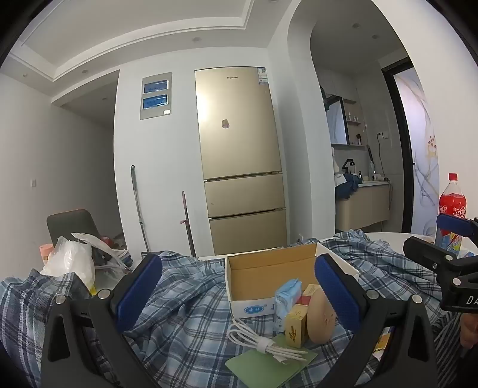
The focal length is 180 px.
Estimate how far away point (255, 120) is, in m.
1.14
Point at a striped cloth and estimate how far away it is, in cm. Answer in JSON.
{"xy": [178, 337], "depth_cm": 19.8}
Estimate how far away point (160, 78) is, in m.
1.45
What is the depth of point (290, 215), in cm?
178.2
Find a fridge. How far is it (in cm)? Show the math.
Location: (238, 132)
Opposite edges: (202, 163), (279, 154)
Size in pixels = √((279 − 202)² + (163 − 154)²) = 78 px
Physical size ≈ 51.5 cm
Distance = focal length × physical size / size in pixels = 180 × 51.5 / 78 = 118.8 cm
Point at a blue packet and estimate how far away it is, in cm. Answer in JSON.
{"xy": [287, 294], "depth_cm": 20.6}
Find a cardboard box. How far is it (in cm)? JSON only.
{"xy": [254, 275], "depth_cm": 39.5}
